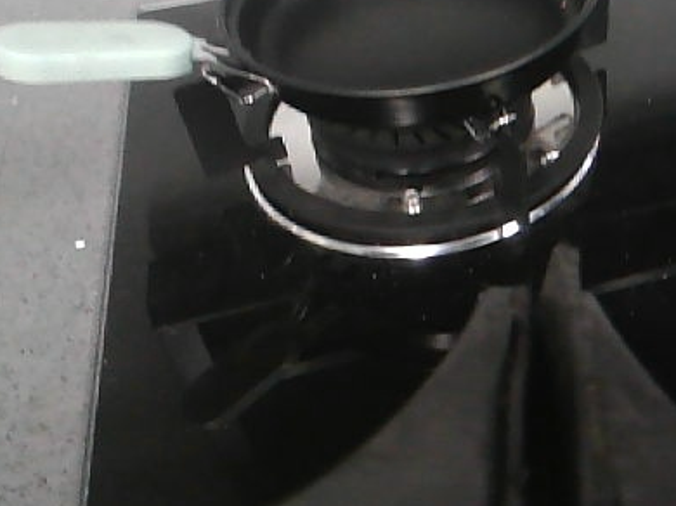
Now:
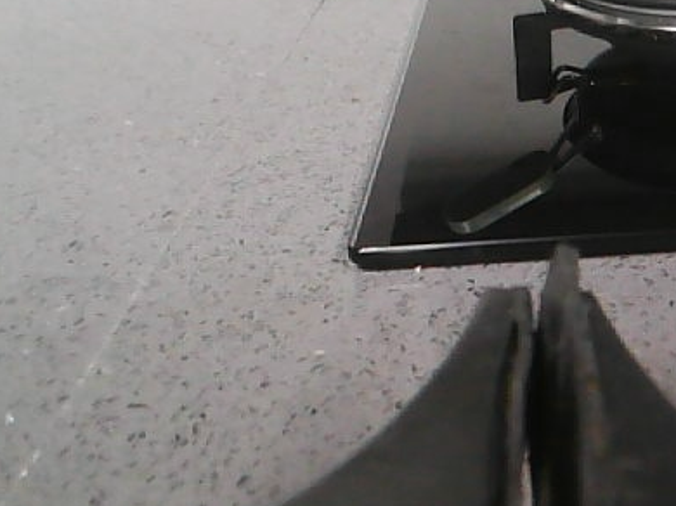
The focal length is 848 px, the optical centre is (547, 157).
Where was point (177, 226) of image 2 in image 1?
out of view
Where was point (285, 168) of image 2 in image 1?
out of view
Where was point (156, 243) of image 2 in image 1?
out of view
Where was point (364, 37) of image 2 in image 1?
[50, 278]
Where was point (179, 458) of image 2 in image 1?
out of view
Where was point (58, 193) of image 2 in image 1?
out of view
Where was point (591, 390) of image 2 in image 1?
on the gripper
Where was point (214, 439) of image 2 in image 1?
out of view
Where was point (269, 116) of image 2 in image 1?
out of view
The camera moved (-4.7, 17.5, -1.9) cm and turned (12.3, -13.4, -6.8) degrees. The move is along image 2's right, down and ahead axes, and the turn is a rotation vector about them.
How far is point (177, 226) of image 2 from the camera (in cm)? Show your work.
Same point in image 1: out of view, so can't triangulate
Depth ≈ 27.2 cm
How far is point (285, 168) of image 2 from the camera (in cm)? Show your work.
Same point in image 1: out of view, so can't triangulate
Depth ≈ 30.2 cm
